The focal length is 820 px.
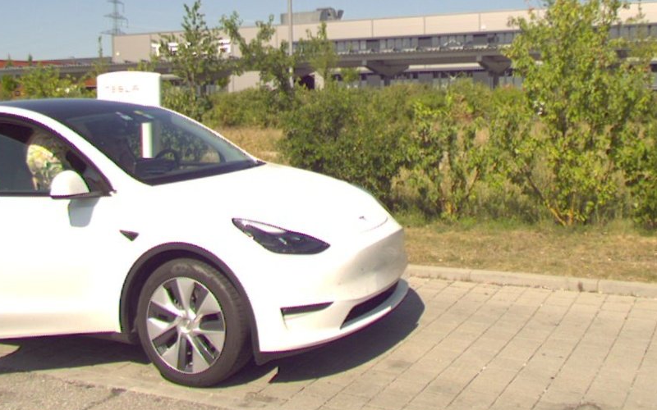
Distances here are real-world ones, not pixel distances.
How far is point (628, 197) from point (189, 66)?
26.4 metres

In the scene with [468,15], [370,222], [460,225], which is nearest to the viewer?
[370,222]

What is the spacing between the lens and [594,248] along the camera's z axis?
25.7 feet

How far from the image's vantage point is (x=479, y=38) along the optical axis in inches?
2777

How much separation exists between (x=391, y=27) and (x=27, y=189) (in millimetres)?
70569

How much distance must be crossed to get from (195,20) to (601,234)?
2791cm

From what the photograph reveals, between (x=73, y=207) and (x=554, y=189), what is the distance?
6.71m

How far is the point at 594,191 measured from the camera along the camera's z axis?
8239mm

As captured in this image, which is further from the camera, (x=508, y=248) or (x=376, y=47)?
(x=376, y=47)

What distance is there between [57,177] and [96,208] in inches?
30.6

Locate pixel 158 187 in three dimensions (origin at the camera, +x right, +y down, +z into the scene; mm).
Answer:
(-1040, -109, 4987)

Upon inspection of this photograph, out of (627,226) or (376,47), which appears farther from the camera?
(376,47)

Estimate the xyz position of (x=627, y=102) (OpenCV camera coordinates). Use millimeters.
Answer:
(2867, -968, 7907)

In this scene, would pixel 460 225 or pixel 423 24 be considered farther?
pixel 423 24

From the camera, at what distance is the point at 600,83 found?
7.72 metres

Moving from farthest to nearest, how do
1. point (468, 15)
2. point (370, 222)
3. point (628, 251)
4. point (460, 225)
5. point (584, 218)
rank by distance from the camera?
point (468, 15)
point (460, 225)
point (584, 218)
point (628, 251)
point (370, 222)

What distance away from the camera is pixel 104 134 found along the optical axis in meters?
6.10

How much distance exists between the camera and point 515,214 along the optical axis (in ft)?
30.5

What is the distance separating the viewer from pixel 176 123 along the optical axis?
6202 mm

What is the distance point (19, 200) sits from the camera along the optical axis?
468 centimetres

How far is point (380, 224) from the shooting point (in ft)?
17.1

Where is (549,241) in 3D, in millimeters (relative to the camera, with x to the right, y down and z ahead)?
(2192, 336, 8306)

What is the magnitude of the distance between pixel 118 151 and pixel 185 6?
1150 inches
